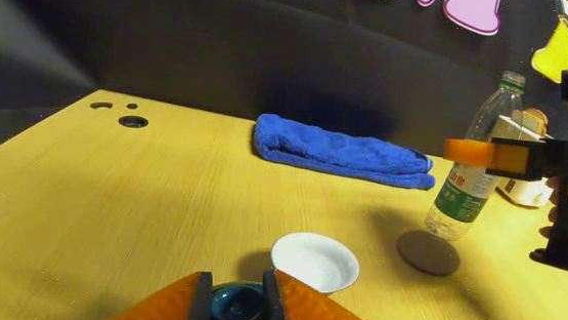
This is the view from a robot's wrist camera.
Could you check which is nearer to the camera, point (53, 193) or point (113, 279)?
point (113, 279)
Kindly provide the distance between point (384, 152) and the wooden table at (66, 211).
approx. 23 inches
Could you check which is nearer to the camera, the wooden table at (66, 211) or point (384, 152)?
the wooden table at (66, 211)
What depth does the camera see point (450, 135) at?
approx. 28 inches
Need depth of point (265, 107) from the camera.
approx. 27 inches
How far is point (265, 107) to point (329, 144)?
approx. 6 inches
